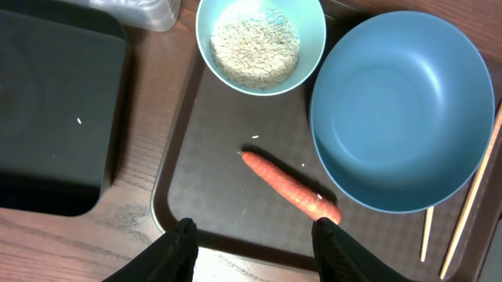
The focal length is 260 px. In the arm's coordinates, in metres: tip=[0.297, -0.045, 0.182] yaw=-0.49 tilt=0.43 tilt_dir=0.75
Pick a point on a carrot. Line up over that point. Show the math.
Carrot: at (319, 207)
Where the gripper would land: (227, 163)
Gap right in the image ≈ 0.096 m
Gap up in the image ≈ -0.044 m
Image right, in the arm's axes = (cos(yaw), sin(yaw)) = (cos(-0.49), sin(-0.49)) = (0.882, -0.471)
Image up, in the arm's axes = (-sin(yaw), cos(yaw)) = (0.471, 0.882)
Move = gap right * image right + gap up * image up = 0.096 * (0.882, -0.471) + (-0.044) * (0.471, 0.882) = (0.064, -0.084) m
New position = tip + move = (0.297, -0.045) + (0.064, -0.084) = (0.361, -0.129) m
Length of the move = sqrt(0.064^2 + (-0.084)^2) = 0.106 m
Lined up to begin with (within 0.02 m)? 0.106 >= 0.02, so no
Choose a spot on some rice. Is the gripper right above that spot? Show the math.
Rice: at (255, 42)
Where the gripper would land: (227, 163)
Gap right in the image ≈ 0.027 m
Gap up in the image ≈ 0.126 m
Image right, in the arm's axes = (cos(yaw), sin(yaw)) = (cos(-0.49), sin(-0.49)) = (0.882, -0.471)
Image up, in the arm's axes = (-sin(yaw), cos(yaw)) = (0.471, 0.882)
Move = gap right * image right + gap up * image up = 0.027 * (0.882, -0.471) + 0.126 * (0.471, 0.882) = (0.083, 0.098) m
New position = tip + move = (0.297, -0.045) + (0.083, 0.098) = (0.380, 0.053) m
Length of the move = sqrt(0.083^2 + 0.098^2) = 0.128 m
Lined up (within 0.02 m)? 0.128 >= 0.02, so no
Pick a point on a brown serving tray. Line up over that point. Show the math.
Brown serving tray: at (209, 190)
Where the gripper would land: (227, 163)
Gap right in the image ≈ -0.019 m
Gap up in the image ≈ -0.030 m
Image right, in the arm's axes = (cos(yaw), sin(yaw)) = (cos(-0.49), sin(-0.49)) = (0.882, -0.471)
Image up, in the arm's axes = (-sin(yaw), cos(yaw)) = (0.471, 0.882)
Move = gap right * image right + gap up * image up = -0.019 * (0.882, -0.471) + (-0.030) * (0.471, 0.882) = (-0.031, -0.018) m
New position = tip + move = (0.297, -0.045) + (-0.031, -0.018) = (0.266, -0.063) m
Length of the move = sqrt((-0.031)^2 + (-0.018)^2) = 0.036 m
Lined up to begin with (within 0.02 m)? 0.036 >= 0.02, so no
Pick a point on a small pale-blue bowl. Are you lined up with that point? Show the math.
Small pale-blue bowl: at (303, 15)
Where the gripper would land: (227, 163)
Gap right in the image ≈ 0.073 m
Gap up in the image ≈ 0.152 m
Image right, in the arm's axes = (cos(yaw), sin(yaw)) = (cos(-0.49), sin(-0.49)) = (0.882, -0.471)
Image up, in the arm's axes = (-sin(yaw), cos(yaw)) = (0.471, 0.882)
Move = gap right * image right + gap up * image up = 0.073 * (0.882, -0.471) + 0.152 * (0.471, 0.882) = (0.136, 0.100) m
New position = tip + move = (0.297, -0.045) + (0.136, 0.100) = (0.433, 0.055) m
Length of the move = sqrt(0.136^2 + 0.100^2) = 0.169 m
Lined up (within 0.02 m)? 0.169 >= 0.02, so no
